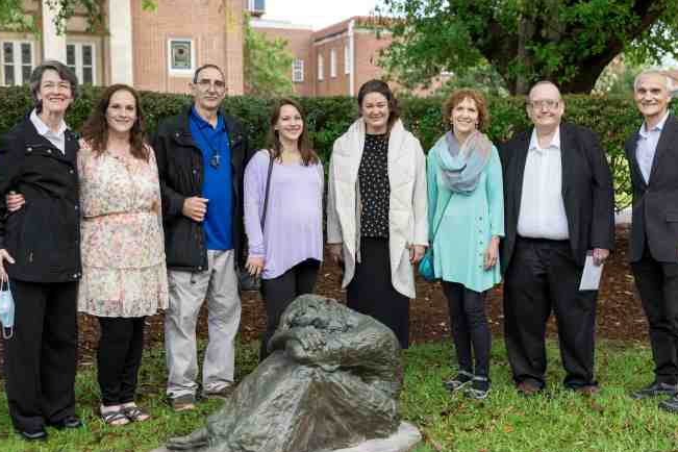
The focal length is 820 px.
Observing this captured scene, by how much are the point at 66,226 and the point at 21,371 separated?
0.92m

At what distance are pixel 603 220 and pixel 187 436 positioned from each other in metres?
3.07

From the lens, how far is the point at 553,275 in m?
5.68

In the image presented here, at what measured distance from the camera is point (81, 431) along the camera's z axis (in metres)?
5.21

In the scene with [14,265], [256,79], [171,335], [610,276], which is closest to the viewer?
[14,265]

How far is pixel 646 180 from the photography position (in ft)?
18.2

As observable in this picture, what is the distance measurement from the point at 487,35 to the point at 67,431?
32.8 feet

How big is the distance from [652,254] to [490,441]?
168cm

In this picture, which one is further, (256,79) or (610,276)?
(256,79)

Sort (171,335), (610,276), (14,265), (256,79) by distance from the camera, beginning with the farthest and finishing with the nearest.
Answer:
1. (256,79)
2. (610,276)
3. (171,335)
4. (14,265)

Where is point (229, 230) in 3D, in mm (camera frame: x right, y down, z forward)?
(-750, 33, 5664)

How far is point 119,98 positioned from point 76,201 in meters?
0.70

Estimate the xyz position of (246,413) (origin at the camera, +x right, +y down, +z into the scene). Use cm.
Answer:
(-50, 101, 439)

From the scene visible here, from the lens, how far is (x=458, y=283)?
5.80 metres

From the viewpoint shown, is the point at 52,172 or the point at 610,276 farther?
the point at 610,276

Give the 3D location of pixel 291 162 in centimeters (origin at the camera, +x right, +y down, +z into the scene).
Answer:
(-33, -43, 566)

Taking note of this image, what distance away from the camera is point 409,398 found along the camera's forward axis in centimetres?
583

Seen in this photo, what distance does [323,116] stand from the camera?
11254mm

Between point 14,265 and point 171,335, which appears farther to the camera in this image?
point 171,335

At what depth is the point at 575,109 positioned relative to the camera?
10482 mm

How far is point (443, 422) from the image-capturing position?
5.30 meters

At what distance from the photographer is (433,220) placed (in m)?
5.84

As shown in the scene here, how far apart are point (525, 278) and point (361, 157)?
1434 millimetres
